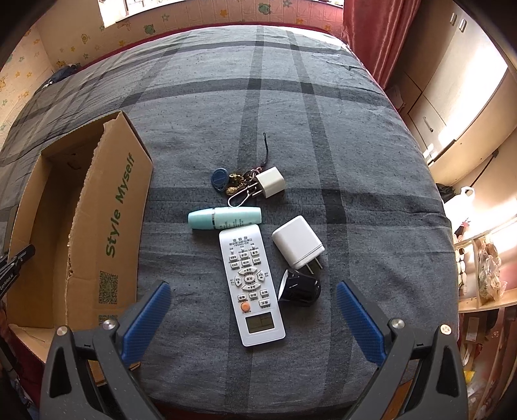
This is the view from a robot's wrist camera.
The real width of the white remote control is roughly 46 millimeters.
The z-distance from the camera to the white remote control is 207 millimeters.
In this image, the depth of the small white charger at (295, 238) is roughly 217 millimeters.
A straight line from the small white charger at (295, 238) to the white remote control at (250, 283) would be 69 millimeters long.
